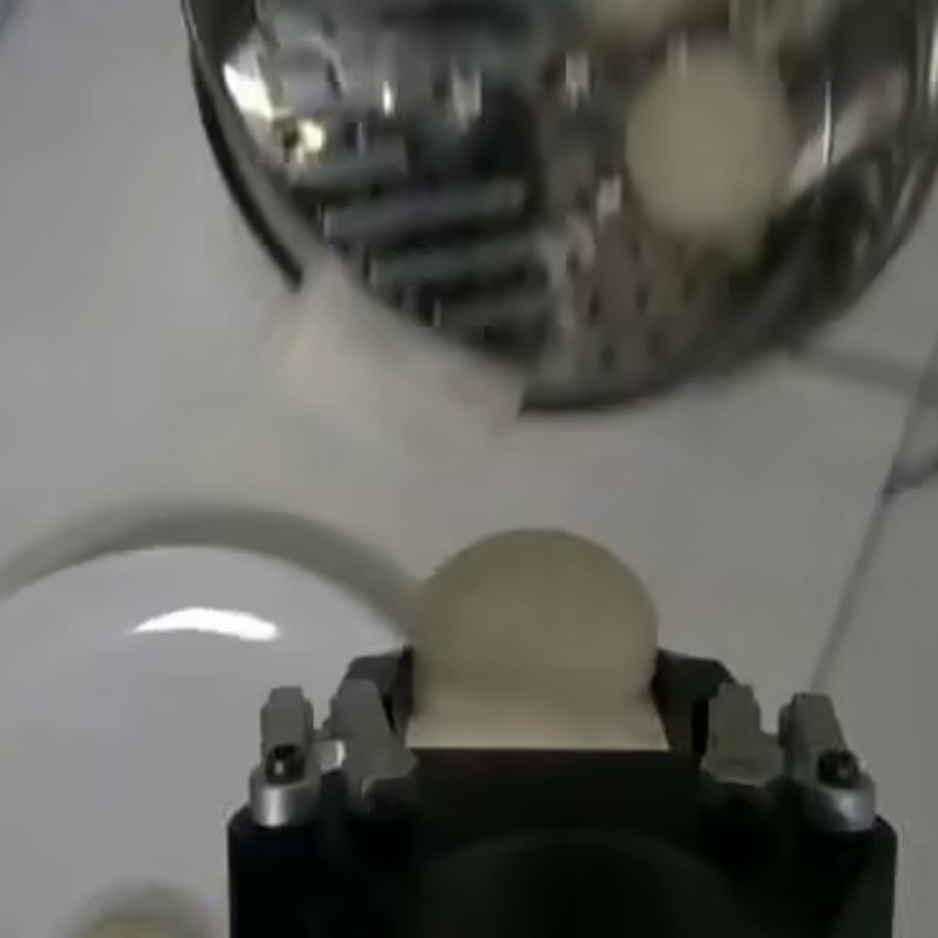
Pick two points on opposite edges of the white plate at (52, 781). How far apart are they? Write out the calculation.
True span: about 17.8 cm
Edges: (117, 556), (117, 888)
Span in pixels = 888 - 556 = 332 px
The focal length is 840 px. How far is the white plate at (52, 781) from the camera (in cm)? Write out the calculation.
Distance from the camera = focal length * true span / span in pixels = 840 * 17.8 / 332 = 45.0 cm
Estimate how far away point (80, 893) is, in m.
0.434
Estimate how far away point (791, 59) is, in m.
0.369
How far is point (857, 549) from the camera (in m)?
0.563
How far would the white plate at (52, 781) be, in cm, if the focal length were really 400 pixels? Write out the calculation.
Distance from the camera = focal length * true span / span in pixels = 400 * 17.8 / 332 = 21.4 cm
